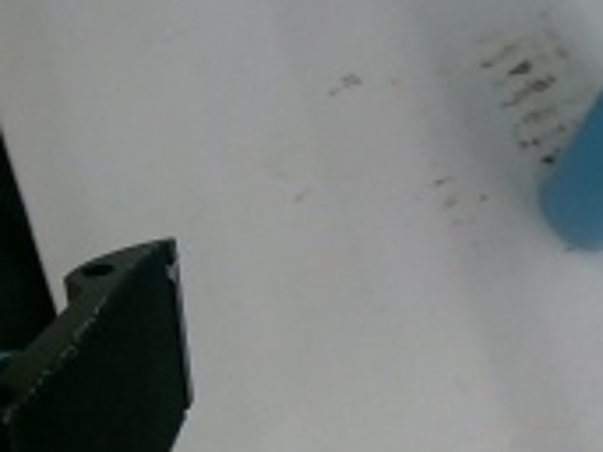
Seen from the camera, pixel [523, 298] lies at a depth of 33.1 centimetres.
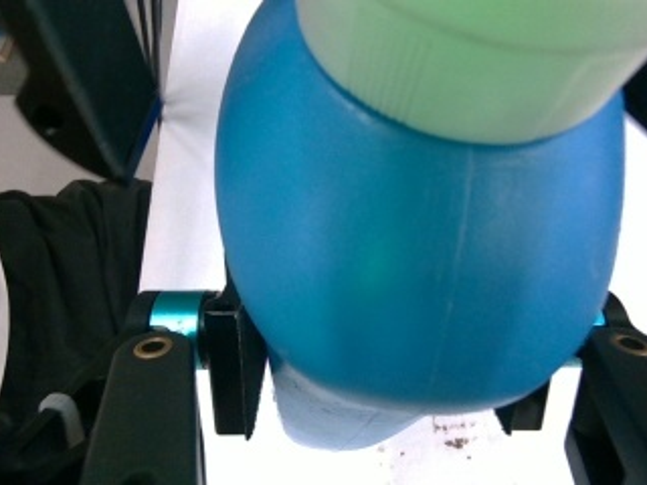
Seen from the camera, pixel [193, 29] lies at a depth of 45.7 centimetres.
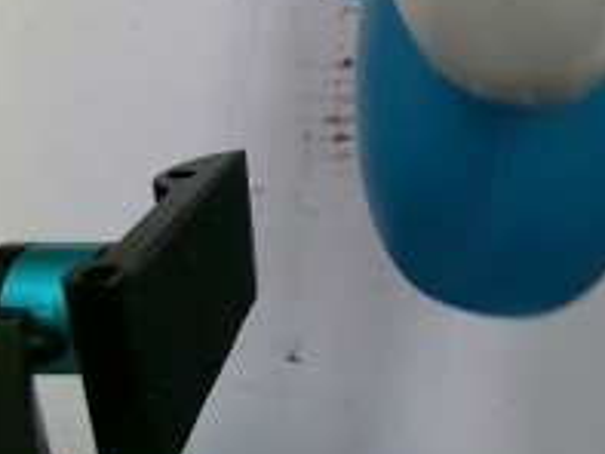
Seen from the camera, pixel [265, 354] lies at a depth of 42.0 centimetres.
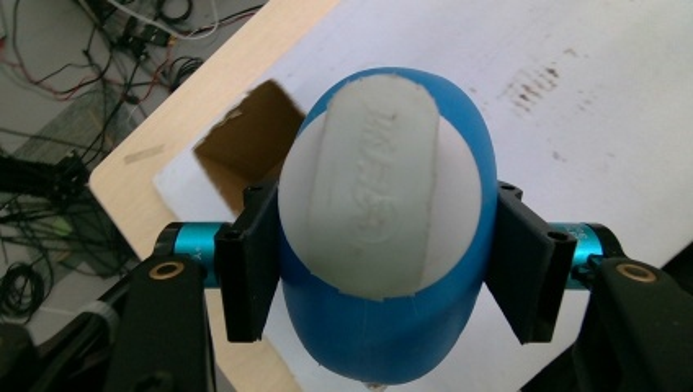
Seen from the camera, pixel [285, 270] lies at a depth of 9.4 centimetres.
